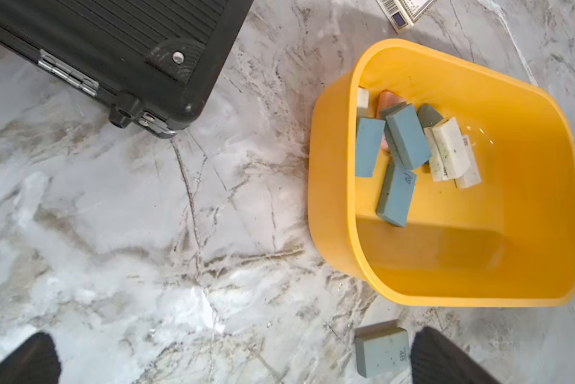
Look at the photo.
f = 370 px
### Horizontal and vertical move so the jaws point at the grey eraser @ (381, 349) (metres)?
right 0.109 metres, down 0.168 metres

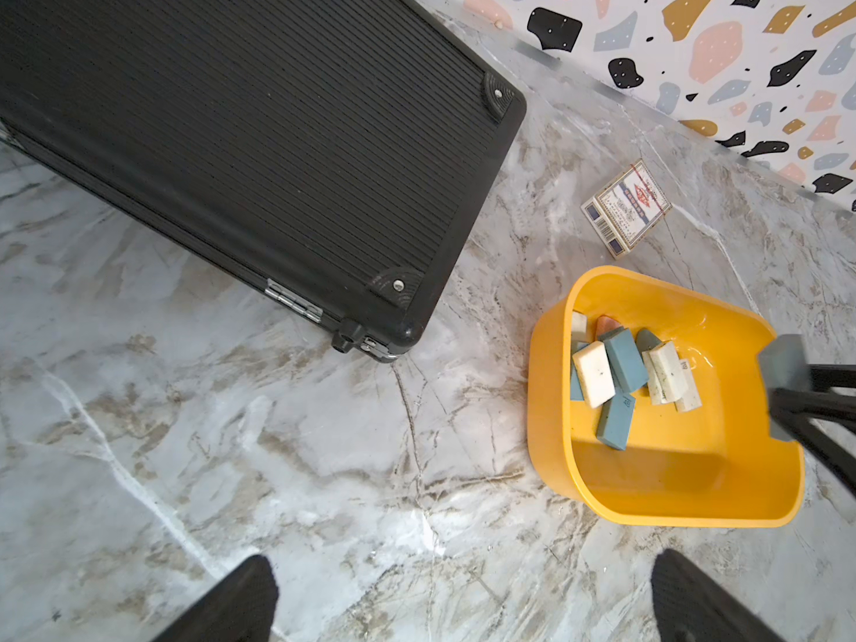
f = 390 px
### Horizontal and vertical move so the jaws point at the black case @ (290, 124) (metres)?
left 0.094 metres, up 0.094 metres

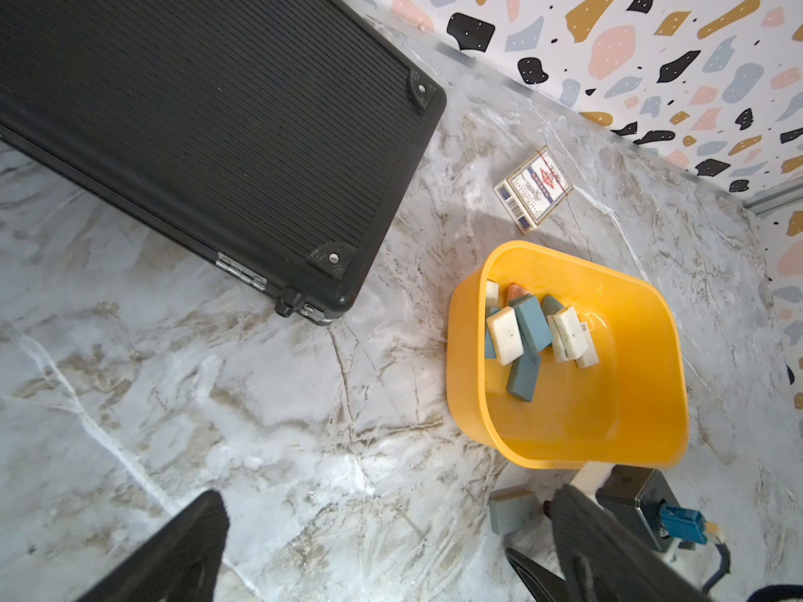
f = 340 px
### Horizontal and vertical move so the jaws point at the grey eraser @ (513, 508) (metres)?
right 0.106 metres, down 0.183 metres

